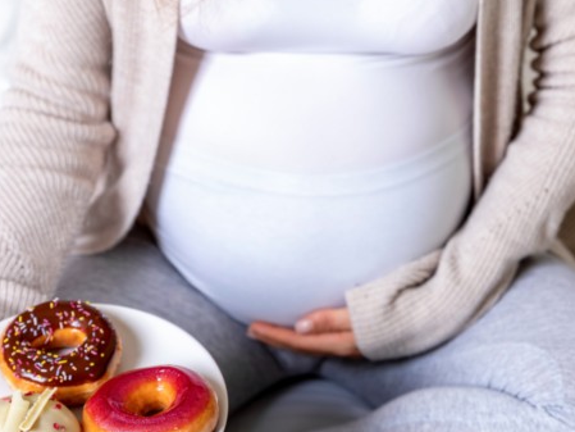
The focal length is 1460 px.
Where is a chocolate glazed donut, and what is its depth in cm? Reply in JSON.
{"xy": [59, 350], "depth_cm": 111.3}
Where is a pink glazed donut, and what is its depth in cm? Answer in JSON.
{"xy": [151, 414], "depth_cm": 107.5}
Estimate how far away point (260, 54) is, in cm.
126.2
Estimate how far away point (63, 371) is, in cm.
107.1
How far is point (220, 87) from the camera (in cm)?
128.0
